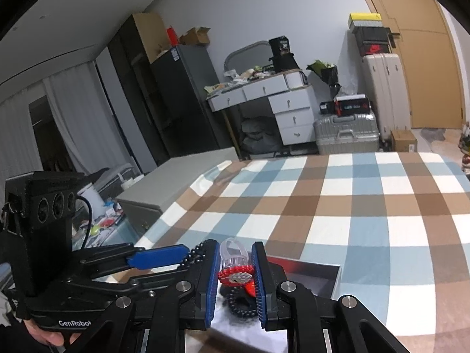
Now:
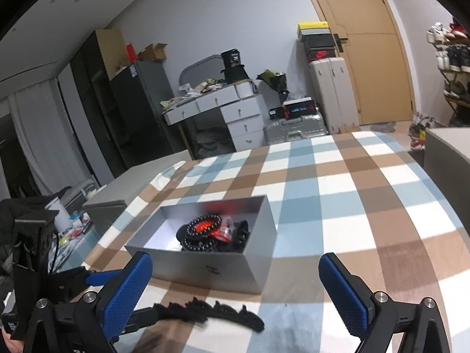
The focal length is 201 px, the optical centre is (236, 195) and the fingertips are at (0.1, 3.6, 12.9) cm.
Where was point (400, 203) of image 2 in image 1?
[468, 273]
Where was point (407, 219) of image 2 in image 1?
[469, 298]
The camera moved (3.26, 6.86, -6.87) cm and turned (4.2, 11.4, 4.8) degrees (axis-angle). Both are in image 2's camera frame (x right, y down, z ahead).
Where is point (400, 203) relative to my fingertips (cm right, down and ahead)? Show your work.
Match in image 1: (468, 273)
Lens distortion: too large to triangulate
Depth: about 21.5 cm
Right of the camera: about 23.4 cm
Down from the camera: about 1.1 cm
From the fingertips = (right, down, depth) - fingertips = (23.4, 1.1, 21.5) - (0.1, 3.6, 12.9) = (23.3, -2.5, 8.6) cm
Between the fingers? no
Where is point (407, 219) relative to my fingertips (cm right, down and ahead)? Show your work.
Match in image 1: (469, 298)
Lens distortion: too large to triangulate
Depth: about 18.8 cm
Right of the camera: about 22.0 cm
Down from the camera: about 3.2 cm
From the fingertips = (right, down, depth) - fingertips = (22.0, 3.2, 18.8) - (0.1, 3.6, 12.9) = (21.9, -0.4, 5.9) cm
Between the fingers? no
